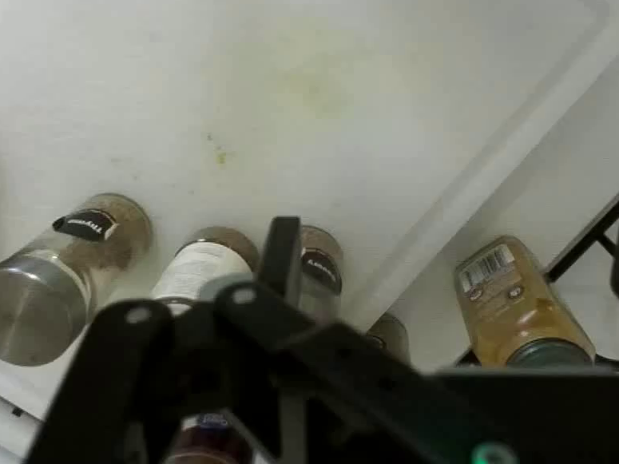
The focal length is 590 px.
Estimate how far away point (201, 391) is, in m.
0.11
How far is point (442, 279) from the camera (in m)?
0.37
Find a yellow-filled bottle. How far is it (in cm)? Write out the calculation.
Location: (521, 305)
Edges: (471, 350), (555, 293)
Size in the image = √((555 - 471)² + (350 - 293)²) = 102 px
Actual size ≈ 5.1 cm
Depth = focal length · actual size / size in the image = 590 · 5.1 / 102 = 29.5 cm
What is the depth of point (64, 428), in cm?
8.1
